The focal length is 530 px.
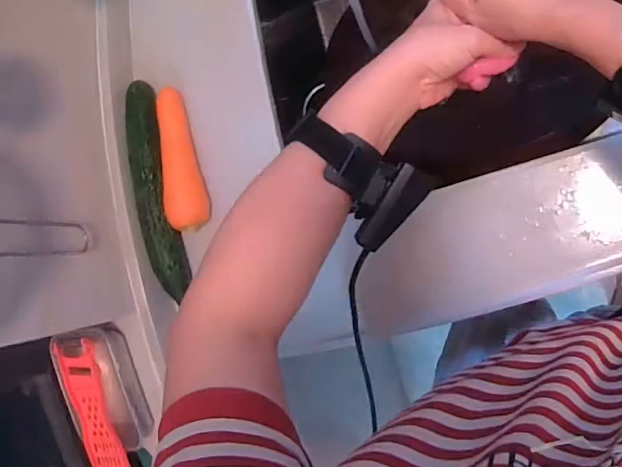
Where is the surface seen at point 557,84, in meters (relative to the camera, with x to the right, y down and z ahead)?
(0.233, -0.140, 0.445)

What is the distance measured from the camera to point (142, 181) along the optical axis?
55.3cm

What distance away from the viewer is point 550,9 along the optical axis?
0.966ft

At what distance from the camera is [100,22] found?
570 millimetres

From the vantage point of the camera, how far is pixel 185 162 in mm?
555

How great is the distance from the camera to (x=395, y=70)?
13.49 inches

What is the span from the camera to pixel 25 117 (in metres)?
0.47

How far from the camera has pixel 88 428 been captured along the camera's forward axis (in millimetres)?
530

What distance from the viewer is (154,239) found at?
0.55 metres

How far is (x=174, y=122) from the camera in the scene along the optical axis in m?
0.56
